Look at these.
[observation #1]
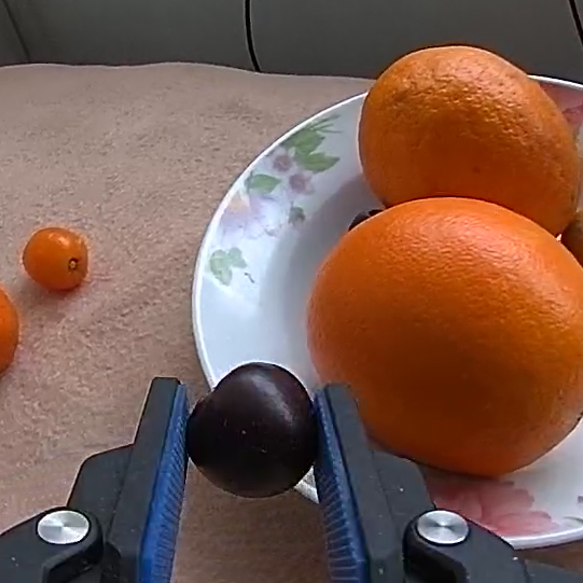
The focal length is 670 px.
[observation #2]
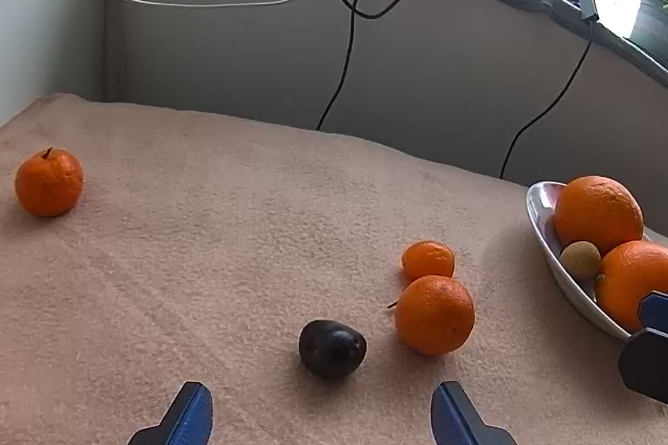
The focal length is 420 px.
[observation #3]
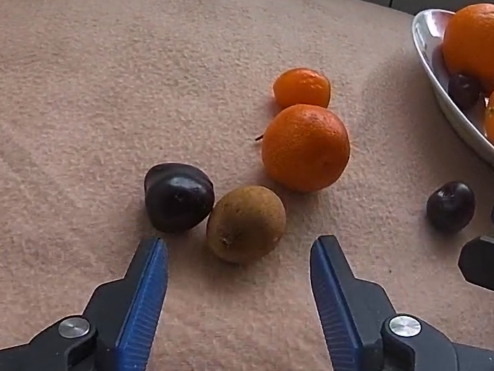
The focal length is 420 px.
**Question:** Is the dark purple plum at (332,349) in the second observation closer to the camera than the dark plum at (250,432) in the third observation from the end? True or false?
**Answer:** False.

